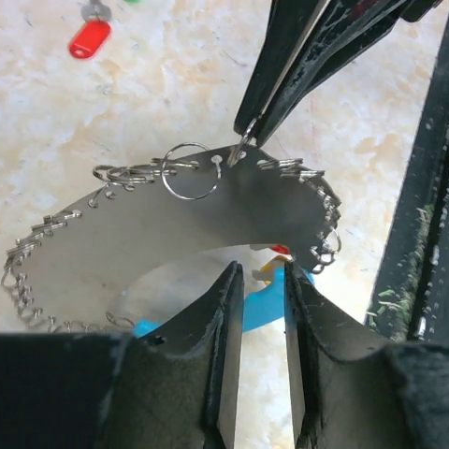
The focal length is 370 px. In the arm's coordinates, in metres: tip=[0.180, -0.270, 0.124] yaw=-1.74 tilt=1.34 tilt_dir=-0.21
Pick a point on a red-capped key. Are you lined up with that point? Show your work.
Red-capped key: at (94, 33)
Going straight down, the gripper lands at: (248, 307)
Offset right in the picture ≈ -0.140 m
Offset up in the picture ≈ 0.246 m
Picture right, in the arm's axes = (cos(yaw), sin(yaw)) = (cos(-1.74), sin(-1.74)) = (-0.168, -0.986)
Picture up, in the arm's axes = (-sin(yaw), cos(yaw)) = (0.986, -0.168)
Move = offset right × picture right + offset up × picture up = -0.140 × (-0.168, -0.986) + 0.246 × (0.986, -0.168) = (0.266, 0.097) m
Target = tip + move = (0.180, -0.270) + (0.266, 0.097) = (0.446, -0.173) m
Length of the move = √(0.266² + 0.097²) = 0.283 m
Lined up (within 0.02 m)? 0.283 ≥ 0.02, so no
